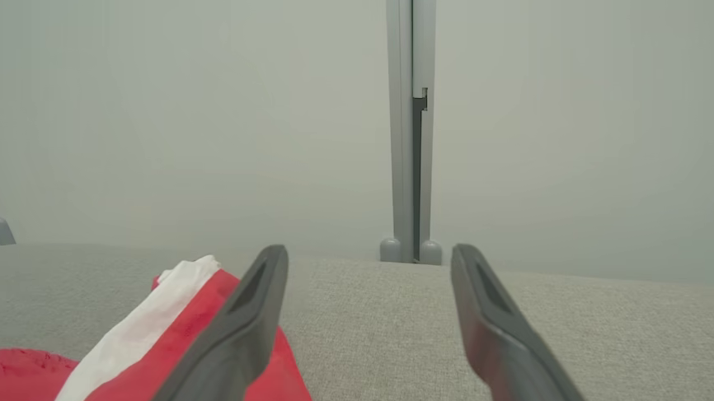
**Question:** How far off is pixel (600, 309) from whoever took this picture? (Unit: mm)
**Answer:** 318 mm

**Question:** As seen in the photo, which lies farther from the camera: pixel (416, 205) or pixel (90, 176)?
**Answer:** pixel (90, 176)

**Question:** distance from pixel (110, 119) to pixel (90, 176)? (Unit: mm)
**Answer:** 153 mm

**Question:** How much larger is the depth of pixel (137, 54) than that of pixel (562, 47)? (Unit: mm)
**Answer:** 164 mm

**Question:** Pixel (110, 119) or pixel (270, 274): which one is farther away from the camera?
**Answer:** pixel (110, 119)

**Question:** So how far is pixel (270, 274) from pixel (562, 47)? (Unit: mm)
**Answer:** 609 mm

**Question:** How far is pixel (416, 205) located from pixel (137, 54)? (Unit: mm)
**Answer:** 561 mm

